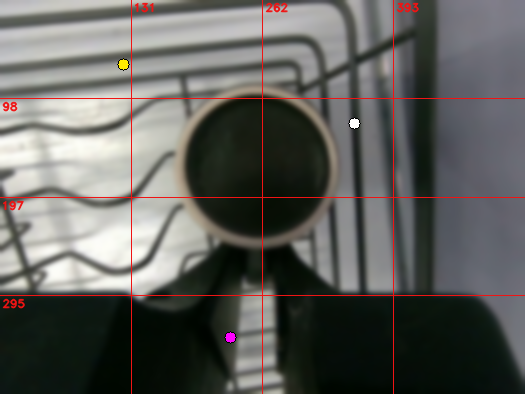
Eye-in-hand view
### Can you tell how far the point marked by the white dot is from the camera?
129 mm

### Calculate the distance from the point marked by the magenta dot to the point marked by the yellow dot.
166 mm

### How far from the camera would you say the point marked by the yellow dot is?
186 mm

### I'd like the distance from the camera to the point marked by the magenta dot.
96 mm

